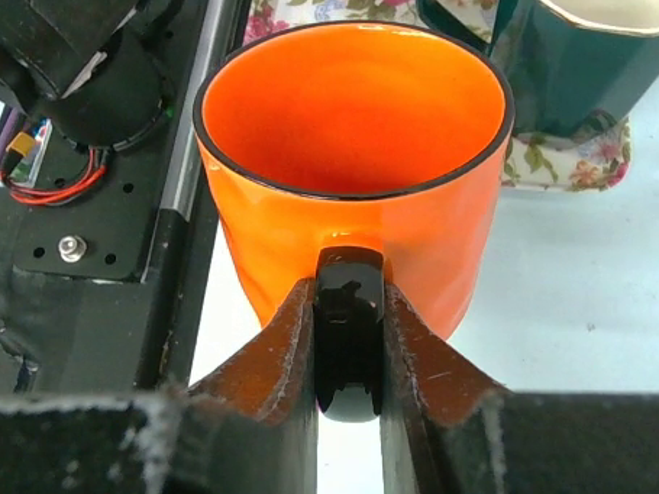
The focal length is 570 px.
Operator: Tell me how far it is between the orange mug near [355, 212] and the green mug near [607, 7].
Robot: 7.1 inches.
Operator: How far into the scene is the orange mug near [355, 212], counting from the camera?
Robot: 5.0 inches.
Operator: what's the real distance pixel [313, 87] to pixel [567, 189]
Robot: 6.4 inches.
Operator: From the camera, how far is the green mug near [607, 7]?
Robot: 9.1 inches.
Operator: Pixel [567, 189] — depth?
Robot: 11.3 inches.
